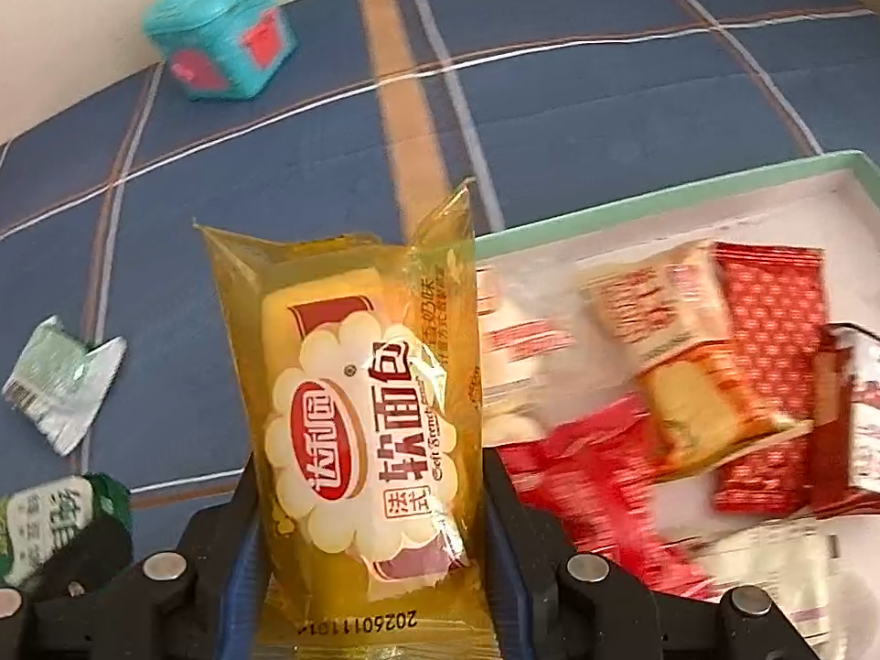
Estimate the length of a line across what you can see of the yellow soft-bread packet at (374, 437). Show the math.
Actual size ~ 4.1 cm
Endpoints: (255, 452), (478, 425)
Size in pixels = sqrt((478 - 255)**2 + (452 - 425)**2) = 225 px
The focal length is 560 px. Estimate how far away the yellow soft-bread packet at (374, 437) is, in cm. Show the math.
Depth = focal length * actual size / size in pixels = 560 * 4.1 / 225 = 10.2 cm
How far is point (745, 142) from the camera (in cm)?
25.2
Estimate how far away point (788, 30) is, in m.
0.285
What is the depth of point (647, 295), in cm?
19.1
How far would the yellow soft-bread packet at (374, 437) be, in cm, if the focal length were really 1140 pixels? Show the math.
Depth = focal length * actual size / size in pixels = 1140 * 4.1 / 225 = 20.8 cm
